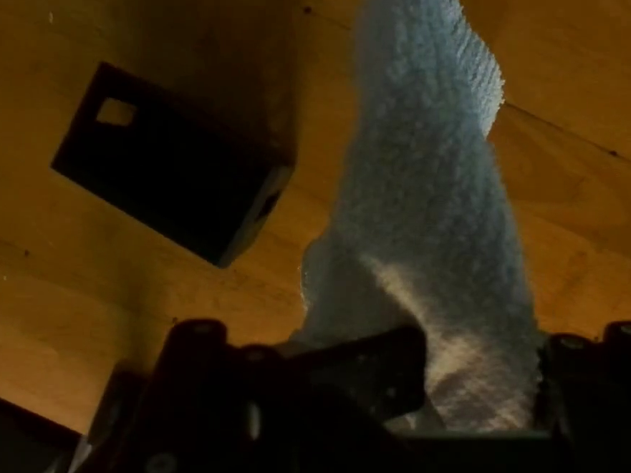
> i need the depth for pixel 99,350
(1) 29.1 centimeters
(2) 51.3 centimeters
2
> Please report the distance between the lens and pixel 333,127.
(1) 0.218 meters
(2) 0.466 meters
2
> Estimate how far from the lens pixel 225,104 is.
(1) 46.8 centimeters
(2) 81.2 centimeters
1
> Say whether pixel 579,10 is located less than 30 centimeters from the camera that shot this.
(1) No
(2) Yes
1
